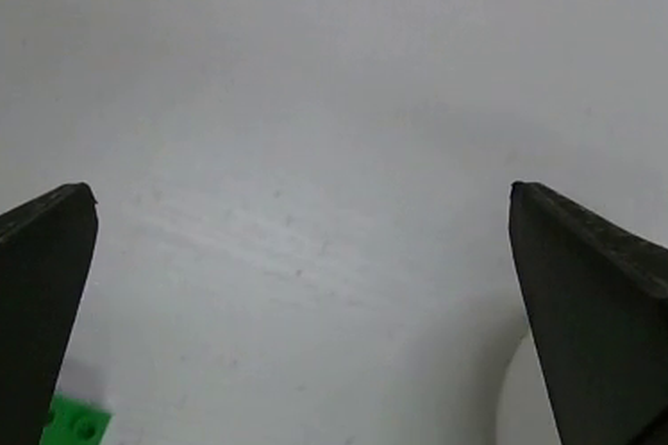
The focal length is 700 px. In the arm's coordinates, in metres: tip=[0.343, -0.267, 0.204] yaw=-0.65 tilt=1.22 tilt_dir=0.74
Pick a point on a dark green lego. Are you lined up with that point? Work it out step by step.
Dark green lego: at (72, 435)
Where the gripper would land, going straight down: (135, 268)
Gap right in the picture ≈ -0.024 m
Gap up in the picture ≈ -0.063 m
Picture right, in the arm's axes = (cos(yaw), sin(yaw)) = (cos(-0.65), sin(-0.65)) = (0.796, -0.605)
Picture up, in the arm's axes = (-sin(yaw), cos(yaw)) = (0.605, 0.796)
Move = gap right * picture right + gap up * picture up = -0.024 * (0.796, -0.605) + (-0.063) * (0.605, 0.796) = (-0.057, -0.036) m
Target = tip + move = (0.343, -0.267) + (-0.057, -0.036) = (0.286, -0.303) m
Length of the move = sqrt((-0.057)^2 + (-0.036)^2) = 0.067 m
Lined up (within 0.02 m)? 0.067 >= 0.02, so no
